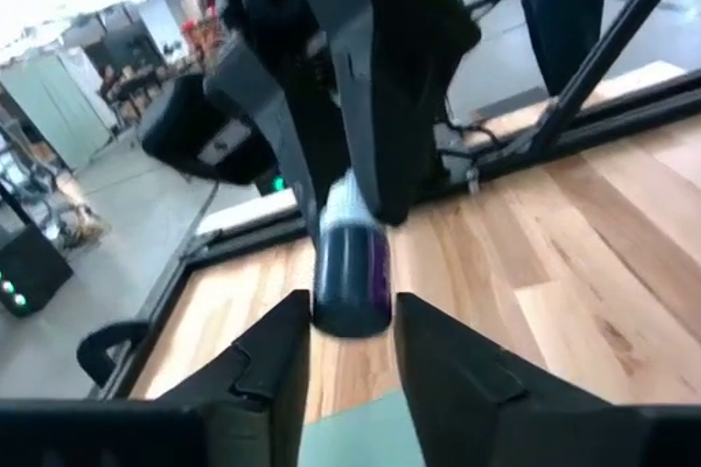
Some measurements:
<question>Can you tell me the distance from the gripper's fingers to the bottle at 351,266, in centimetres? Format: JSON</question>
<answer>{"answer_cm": 1.6}</answer>
